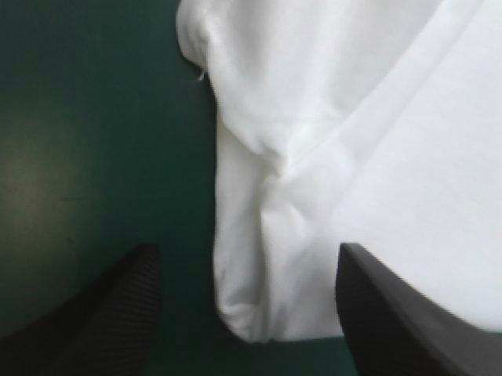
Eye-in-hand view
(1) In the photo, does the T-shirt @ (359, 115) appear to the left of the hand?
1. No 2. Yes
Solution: 1
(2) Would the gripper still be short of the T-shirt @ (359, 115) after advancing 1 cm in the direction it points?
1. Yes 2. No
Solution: 1
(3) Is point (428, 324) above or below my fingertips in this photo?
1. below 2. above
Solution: 1
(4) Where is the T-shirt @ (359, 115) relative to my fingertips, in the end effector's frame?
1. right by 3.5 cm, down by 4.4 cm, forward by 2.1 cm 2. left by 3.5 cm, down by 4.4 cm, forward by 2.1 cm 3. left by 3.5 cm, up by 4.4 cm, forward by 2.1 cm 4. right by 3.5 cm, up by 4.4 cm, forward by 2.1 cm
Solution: 4
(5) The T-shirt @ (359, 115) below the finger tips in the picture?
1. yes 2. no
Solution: 2
